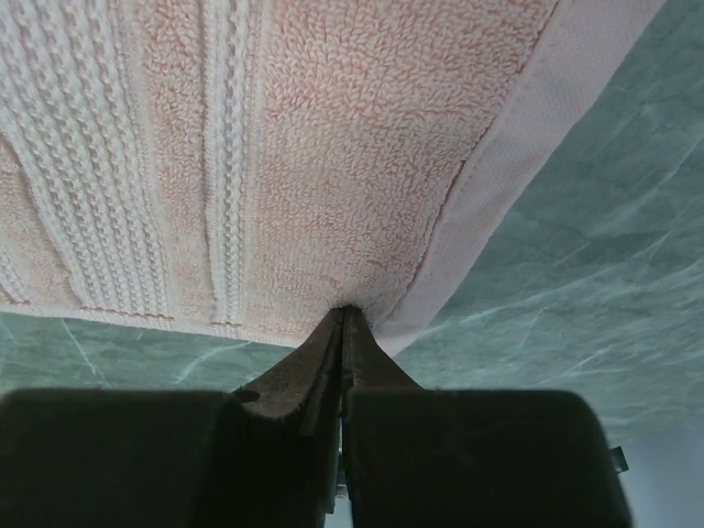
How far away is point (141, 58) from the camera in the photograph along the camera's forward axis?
0.082 m

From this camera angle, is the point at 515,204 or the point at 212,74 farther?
the point at 515,204

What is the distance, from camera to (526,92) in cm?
8.6

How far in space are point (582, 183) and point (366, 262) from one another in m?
0.060

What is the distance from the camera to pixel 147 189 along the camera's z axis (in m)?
0.106

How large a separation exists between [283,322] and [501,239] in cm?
7.7

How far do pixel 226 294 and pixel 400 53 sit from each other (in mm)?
91

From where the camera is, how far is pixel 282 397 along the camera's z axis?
74mm

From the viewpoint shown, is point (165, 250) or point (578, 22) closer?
point (578, 22)

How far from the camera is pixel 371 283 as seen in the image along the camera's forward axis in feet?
0.434

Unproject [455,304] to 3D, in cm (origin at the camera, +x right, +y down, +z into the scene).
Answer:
(3.3, 1.4, 14.8)

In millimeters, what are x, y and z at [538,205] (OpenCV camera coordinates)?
(46, -15, 112)

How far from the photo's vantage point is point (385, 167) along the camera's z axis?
0.328 feet

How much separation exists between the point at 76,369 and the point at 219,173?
14.1 centimetres

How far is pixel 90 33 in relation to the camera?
0.257 feet

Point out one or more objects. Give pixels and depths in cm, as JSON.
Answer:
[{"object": "towel", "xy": [330, 165], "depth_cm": 10.0}]

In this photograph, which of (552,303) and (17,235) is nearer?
(17,235)

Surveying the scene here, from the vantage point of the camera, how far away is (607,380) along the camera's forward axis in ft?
0.651
